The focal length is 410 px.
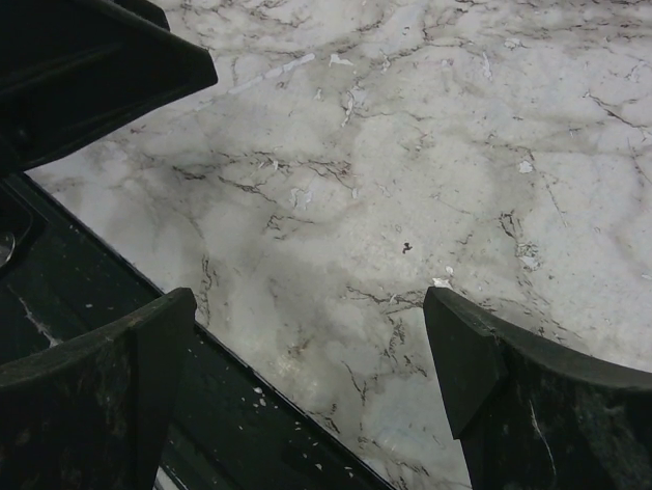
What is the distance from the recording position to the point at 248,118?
0.261 m

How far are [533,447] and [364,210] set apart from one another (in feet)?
0.488

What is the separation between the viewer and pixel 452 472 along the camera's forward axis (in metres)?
0.161

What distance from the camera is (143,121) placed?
298 millimetres

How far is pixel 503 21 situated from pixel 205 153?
0.190m

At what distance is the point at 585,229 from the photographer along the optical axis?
0.172 meters

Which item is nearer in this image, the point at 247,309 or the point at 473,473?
the point at 473,473

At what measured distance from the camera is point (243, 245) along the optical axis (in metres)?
0.231

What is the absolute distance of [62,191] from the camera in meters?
0.305

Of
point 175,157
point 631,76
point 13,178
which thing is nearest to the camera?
point 631,76

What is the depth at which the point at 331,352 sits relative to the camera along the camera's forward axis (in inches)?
7.63

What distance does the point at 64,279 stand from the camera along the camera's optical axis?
0.273 meters

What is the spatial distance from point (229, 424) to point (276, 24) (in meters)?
0.254

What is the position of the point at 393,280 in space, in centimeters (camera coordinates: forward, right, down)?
(19.4, 3.2, 1.7)

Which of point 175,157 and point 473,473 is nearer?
point 473,473

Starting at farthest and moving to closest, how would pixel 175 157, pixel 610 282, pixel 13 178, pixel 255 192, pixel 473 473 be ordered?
pixel 13 178 → pixel 175 157 → pixel 255 192 → pixel 610 282 → pixel 473 473

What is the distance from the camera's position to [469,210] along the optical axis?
192 mm

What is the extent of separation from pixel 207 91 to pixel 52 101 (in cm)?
15.6

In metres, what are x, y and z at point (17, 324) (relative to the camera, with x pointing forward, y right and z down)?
(0.271, -0.207, 0.053)

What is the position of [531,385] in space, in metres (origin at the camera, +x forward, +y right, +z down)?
(0.075, 0.038, 0.026)

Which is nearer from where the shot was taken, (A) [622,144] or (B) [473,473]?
(B) [473,473]

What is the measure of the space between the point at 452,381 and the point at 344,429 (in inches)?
3.08

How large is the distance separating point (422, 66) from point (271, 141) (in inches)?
3.83
